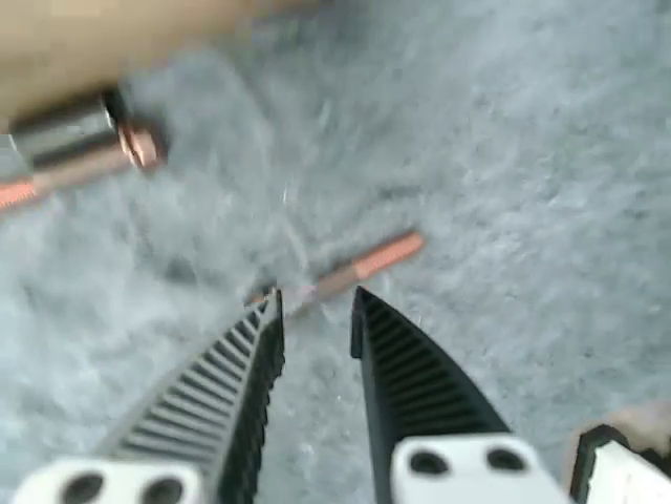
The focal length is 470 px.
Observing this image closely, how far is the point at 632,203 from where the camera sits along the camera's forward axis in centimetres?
17.6

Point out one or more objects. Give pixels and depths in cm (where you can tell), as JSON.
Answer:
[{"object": "copper bolt", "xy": [370, 261], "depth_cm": 18.0}, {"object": "box wall", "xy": [105, 30]}]

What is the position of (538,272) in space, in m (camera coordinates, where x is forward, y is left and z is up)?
(0.184, -0.079, -0.006)

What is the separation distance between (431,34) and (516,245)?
8.2 centimetres

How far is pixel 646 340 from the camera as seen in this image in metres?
0.191

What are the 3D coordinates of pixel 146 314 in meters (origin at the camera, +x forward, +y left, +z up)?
(0.187, 0.075, -0.023)

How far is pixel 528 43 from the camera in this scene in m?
0.164

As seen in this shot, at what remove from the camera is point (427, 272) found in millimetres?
184

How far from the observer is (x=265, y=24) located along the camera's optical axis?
0.162 m

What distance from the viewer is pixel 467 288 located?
0.185 metres

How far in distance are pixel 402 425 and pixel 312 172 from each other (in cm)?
11.0

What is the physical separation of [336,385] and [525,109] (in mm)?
128

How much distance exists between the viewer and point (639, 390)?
0.196m

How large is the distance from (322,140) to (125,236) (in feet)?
0.269

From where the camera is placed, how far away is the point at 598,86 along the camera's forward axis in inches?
6.57
